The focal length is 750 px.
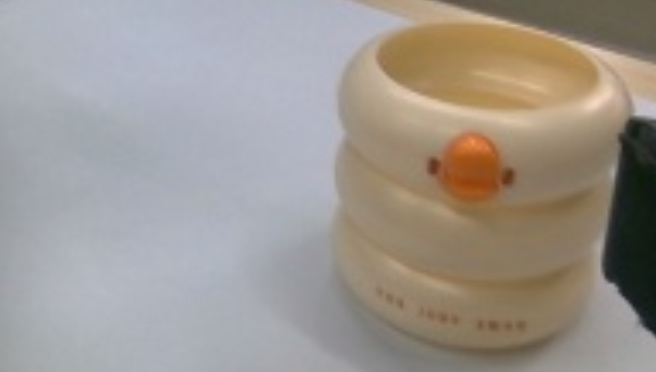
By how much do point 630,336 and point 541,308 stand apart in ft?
0.157

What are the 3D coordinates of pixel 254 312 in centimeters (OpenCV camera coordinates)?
(-3.0, 5.0, 30.3)

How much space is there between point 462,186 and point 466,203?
0.015m

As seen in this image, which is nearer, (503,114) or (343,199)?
(503,114)

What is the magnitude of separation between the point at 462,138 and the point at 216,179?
17.5 cm

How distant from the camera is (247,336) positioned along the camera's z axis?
0.960 feet

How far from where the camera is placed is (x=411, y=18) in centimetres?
61.1

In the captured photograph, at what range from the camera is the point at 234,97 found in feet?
1.496

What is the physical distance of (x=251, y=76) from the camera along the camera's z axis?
481 mm

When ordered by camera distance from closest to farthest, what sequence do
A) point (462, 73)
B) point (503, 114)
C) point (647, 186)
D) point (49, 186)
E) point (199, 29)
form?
1. point (647, 186)
2. point (503, 114)
3. point (462, 73)
4. point (49, 186)
5. point (199, 29)

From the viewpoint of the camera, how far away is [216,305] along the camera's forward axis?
12.03 inches

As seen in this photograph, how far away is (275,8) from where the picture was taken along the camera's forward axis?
1.909 feet

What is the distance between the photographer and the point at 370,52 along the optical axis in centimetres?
27.7

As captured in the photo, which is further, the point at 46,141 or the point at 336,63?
the point at 336,63

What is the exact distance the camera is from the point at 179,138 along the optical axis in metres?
0.415

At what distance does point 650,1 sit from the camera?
1.524 m

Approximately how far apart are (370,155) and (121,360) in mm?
120

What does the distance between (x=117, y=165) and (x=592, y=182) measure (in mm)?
237

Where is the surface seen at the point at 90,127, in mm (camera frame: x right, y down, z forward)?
(-138, -33, 418)

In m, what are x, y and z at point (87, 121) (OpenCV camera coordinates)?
(-0.143, -0.038, 0.425)

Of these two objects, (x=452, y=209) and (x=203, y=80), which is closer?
(x=452, y=209)

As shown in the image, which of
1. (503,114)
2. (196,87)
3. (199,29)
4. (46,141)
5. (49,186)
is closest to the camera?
(503,114)

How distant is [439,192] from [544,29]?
5.061ft
